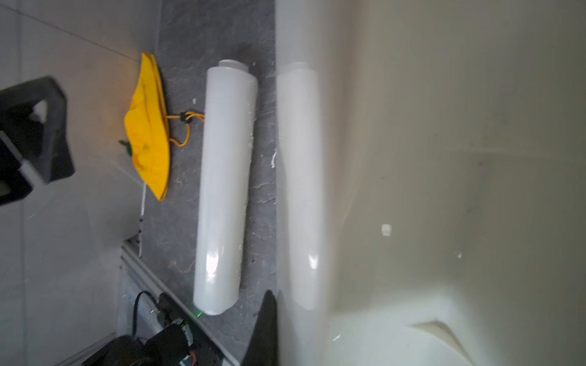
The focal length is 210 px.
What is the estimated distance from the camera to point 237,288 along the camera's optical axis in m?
0.311

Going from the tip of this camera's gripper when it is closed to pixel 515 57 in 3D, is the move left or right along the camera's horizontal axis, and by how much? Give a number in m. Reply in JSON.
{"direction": "right", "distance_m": 0.177}

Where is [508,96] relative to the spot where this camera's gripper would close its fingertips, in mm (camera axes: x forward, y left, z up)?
(65, -174, 114)

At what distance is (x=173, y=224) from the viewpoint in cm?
43.7

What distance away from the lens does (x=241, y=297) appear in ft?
1.100

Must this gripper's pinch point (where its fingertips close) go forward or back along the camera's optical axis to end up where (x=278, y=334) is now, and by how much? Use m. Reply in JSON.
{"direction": "back", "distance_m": 0.027}

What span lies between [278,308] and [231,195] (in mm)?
207

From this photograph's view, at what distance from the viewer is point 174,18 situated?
402mm

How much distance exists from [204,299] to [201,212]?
0.383 feet

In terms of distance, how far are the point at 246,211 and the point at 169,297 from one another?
0.312 meters

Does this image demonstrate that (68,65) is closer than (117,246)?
Yes

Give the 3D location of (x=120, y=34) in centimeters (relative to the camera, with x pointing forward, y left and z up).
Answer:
(44.0, 35.4, 29.7)

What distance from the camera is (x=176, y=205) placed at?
42.7 centimetres

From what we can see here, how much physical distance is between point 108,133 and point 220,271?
0.444m

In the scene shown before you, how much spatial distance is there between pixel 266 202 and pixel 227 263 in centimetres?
9.6

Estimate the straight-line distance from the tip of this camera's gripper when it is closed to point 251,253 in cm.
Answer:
23.8

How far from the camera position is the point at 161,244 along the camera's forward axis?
1.532 ft

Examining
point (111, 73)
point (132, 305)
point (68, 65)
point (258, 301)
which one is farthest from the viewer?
point (132, 305)

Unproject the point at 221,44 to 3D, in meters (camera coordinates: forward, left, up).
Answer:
(0.335, 0.104, 0.211)

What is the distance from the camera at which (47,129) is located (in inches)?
5.87

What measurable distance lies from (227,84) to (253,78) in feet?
0.114

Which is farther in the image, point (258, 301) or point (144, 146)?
point (144, 146)

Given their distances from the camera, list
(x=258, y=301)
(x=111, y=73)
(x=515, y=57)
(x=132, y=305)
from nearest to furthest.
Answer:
1. (x=515, y=57)
2. (x=258, y=301)
3. (x=111, y=73)
4. (x=132, y=305)

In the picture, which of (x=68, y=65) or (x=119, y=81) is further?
(x=119, y=81)

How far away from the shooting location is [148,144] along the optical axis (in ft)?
1.494

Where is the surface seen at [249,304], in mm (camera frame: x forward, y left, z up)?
(327, 56, -180)

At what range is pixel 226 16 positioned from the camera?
32.7 centimetres
